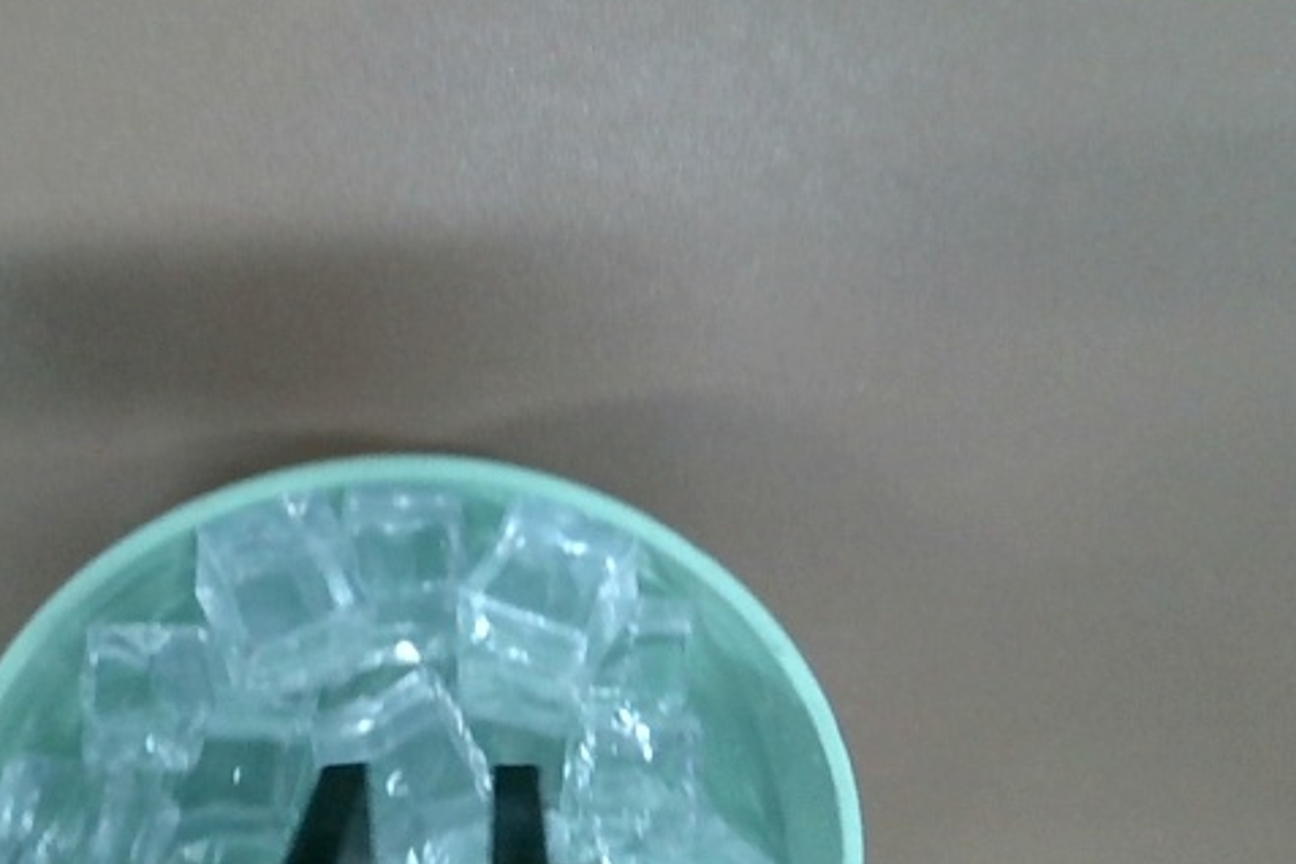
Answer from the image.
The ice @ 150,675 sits 16cm from the camera.
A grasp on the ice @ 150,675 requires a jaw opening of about 2cm.
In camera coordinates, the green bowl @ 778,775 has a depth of 16cm.
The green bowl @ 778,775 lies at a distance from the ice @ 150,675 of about 10cm.
